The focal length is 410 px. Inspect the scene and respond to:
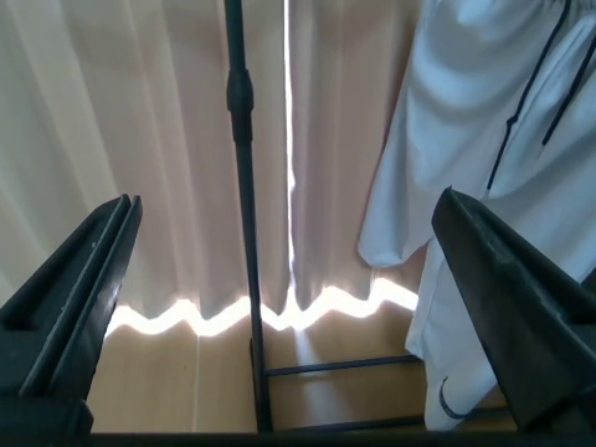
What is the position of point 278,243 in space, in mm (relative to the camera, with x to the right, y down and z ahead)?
(-46, 45, 904)

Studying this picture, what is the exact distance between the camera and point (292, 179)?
81.0cm

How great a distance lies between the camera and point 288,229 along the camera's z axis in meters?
0.88

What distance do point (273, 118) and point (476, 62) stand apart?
0.32m

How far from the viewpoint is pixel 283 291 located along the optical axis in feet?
3.29

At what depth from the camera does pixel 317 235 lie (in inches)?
36.69

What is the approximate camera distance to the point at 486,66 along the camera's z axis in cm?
54.1

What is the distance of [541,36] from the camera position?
1.572 ft

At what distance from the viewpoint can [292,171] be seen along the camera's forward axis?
0.80m

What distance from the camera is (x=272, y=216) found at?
0.85 metres

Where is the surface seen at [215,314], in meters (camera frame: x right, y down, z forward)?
(-0.219, 0.239, 1.039)

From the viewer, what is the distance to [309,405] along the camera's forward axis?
3.100 ft

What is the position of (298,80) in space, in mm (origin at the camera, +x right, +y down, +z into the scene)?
(-1, -242, 682)
